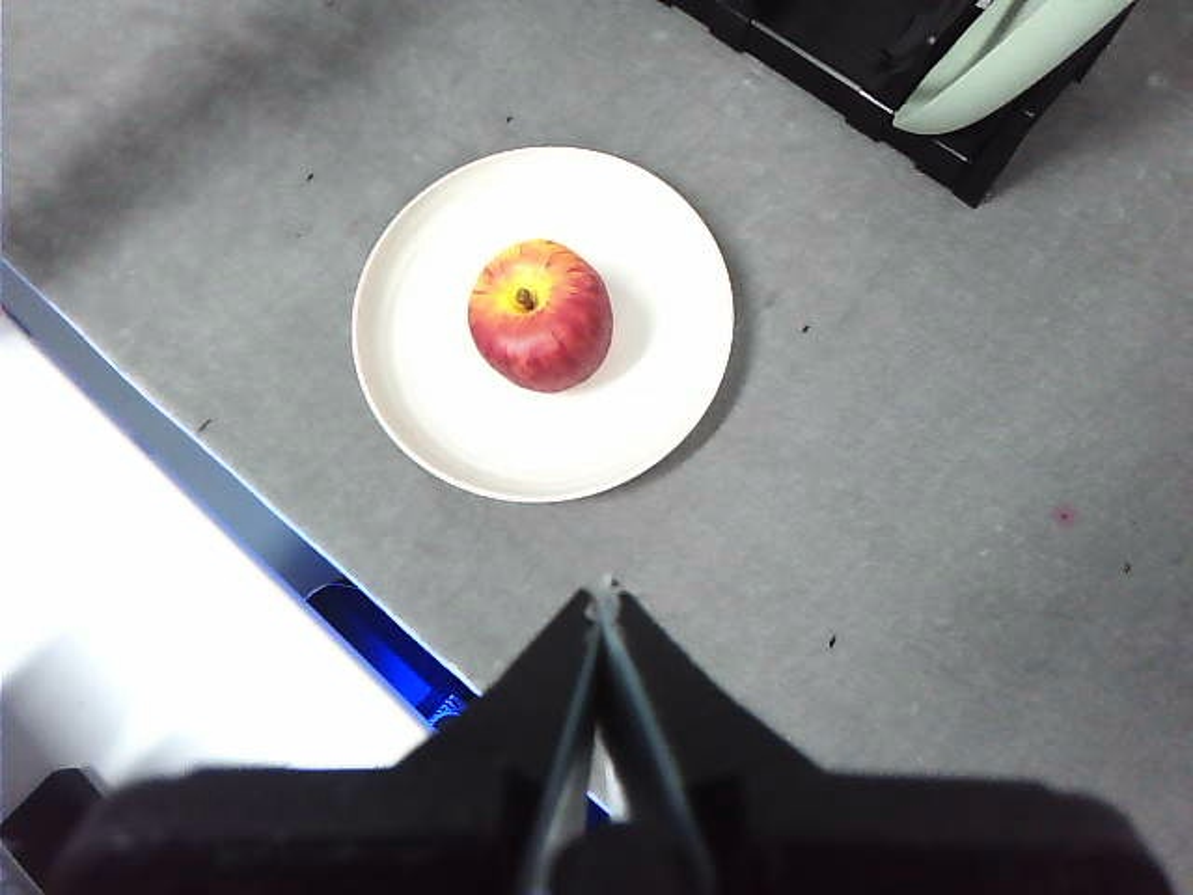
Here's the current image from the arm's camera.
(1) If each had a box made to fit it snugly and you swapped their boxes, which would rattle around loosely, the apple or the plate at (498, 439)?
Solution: the apple
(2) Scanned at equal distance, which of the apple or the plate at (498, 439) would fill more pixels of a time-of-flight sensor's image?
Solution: the plate
